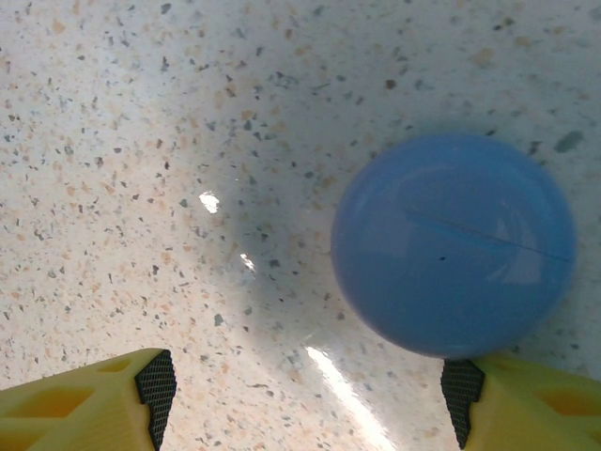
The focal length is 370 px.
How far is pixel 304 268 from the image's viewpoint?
0.346 ft

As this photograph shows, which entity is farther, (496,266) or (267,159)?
(267,159)

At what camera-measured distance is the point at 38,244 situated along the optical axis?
0.142 m

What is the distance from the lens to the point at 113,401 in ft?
0.216

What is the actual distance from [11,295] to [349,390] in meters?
0.144

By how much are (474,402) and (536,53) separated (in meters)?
0.076

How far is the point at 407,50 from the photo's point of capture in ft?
0.286

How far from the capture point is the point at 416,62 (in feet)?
0.286

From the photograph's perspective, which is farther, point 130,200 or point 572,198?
point 130,200

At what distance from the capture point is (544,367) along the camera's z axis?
7.5cm

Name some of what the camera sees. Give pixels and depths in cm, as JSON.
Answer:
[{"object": "bench", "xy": [141, 141], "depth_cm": 11.7}, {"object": "blue case", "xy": [454, 245], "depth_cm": 7.6}]

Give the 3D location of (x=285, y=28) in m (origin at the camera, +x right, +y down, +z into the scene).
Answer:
(-0.004, -0.053, 0.096)

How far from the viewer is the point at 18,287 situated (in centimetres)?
15.0

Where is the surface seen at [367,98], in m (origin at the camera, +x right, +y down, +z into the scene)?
(0.016, -0.033, 0.092)

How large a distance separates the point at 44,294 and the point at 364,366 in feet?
0.420

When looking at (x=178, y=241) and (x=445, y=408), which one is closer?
(x=445, y=408)

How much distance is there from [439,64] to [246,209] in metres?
0.063

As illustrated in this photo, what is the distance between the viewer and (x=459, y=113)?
86 millimetres
